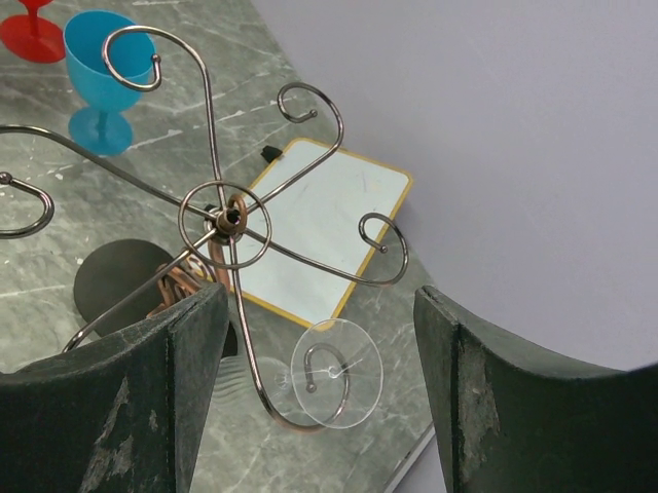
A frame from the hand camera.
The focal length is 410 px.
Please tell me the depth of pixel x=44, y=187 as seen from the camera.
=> About 48.2 cm
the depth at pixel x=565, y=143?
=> About 50.6 cm
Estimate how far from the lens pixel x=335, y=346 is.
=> About 23.8 cm
